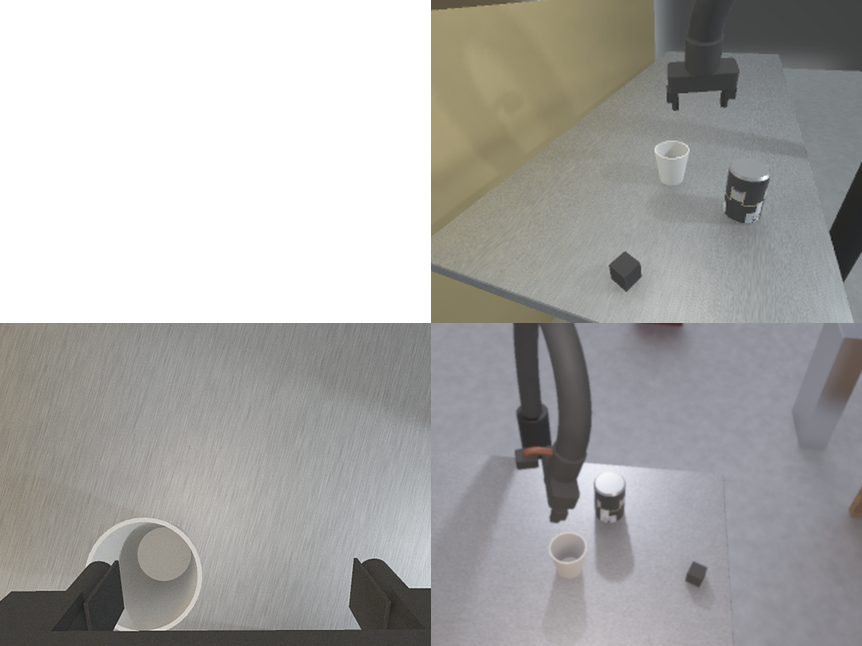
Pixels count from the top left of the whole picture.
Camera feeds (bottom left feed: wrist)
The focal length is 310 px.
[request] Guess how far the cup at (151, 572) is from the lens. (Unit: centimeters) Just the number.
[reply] 29.4
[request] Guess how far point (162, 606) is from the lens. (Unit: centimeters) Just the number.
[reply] 24.5
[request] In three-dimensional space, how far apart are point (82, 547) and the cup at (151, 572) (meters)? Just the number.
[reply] 0.071
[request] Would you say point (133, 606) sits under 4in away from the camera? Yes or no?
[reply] No
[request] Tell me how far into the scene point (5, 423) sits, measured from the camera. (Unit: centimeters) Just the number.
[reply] 30.4
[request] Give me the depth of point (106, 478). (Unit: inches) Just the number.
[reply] 11.9
